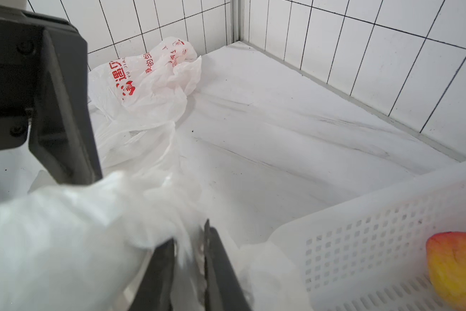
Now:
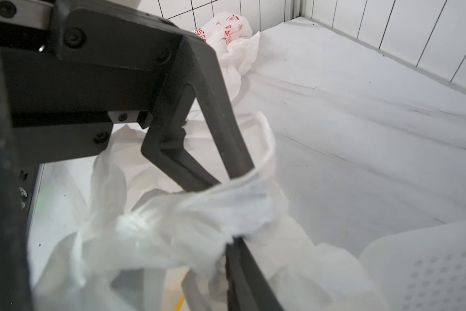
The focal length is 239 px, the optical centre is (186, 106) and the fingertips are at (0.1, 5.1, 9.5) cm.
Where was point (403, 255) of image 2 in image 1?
[298, 237]
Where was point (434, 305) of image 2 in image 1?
[328, 273]
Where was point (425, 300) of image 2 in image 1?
[321, 271]
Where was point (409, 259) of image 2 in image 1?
[302, 239]
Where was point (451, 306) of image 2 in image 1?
[340, 272]
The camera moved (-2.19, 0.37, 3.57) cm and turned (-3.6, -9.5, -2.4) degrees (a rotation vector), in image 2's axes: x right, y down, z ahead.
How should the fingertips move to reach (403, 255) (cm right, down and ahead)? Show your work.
Match in image 1: (298, 237)
Lens distortion: small
With the camera's turn undone = (298, 237) rotated by (3.6, 9.5, 2.4) degrees = (340, 235)
Disparity in x = 340 - 403 = -63 px
Pixels from centre = 340 - 186 = 154 px
Depth = (focal length × move right - pixels from centre × move ahead) / disparity = (239 × (-2.19) - 154 × 3.57) / (-63) = (-523.41 - 549.78) / (-63) = -1073.19 / (-63) = 17.0 cm
Right of the camera ≈ 15.5 cm
Down from the camera ≈ 9.9 cm
Offset = (right, down, depth) - fingertips = (15.5, 9.9, 17.0) - (0.1, 5.1, 9.5) = (15.4, 4.8, 7.5) cm
Between the fingers? no
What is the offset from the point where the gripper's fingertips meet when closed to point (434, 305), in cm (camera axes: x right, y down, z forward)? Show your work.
Match in image 1: (328, 273)
Lens distortion: small
With the camera's turn undone = (328, 273) rotated by (3.6, 9.5, 2.4) degrees = (372, 276)
Disparity in x = 372 - 434 = -62 px
Pixels from centre = 372 - 186 = 186 px
Depth = (focal length × move right - pixels from centre × move ahead) / disparity = (239 × (-2.19) - 186 × 3.57) / (-62) = (-523.41 - 664.02) / (-62) = -1187.43 / (-62) = 19.2 cm
Right of the camera ≈ 20.0 cm
Down from the camera ≈ 14.8 cm
Offset = (right, down, depth) - fingertips = (20.0, 14.8, 19.2) - (0.1, 5.1, 9.5) = (19.9, 9.7, 9.7) cm
Between the fingers? no
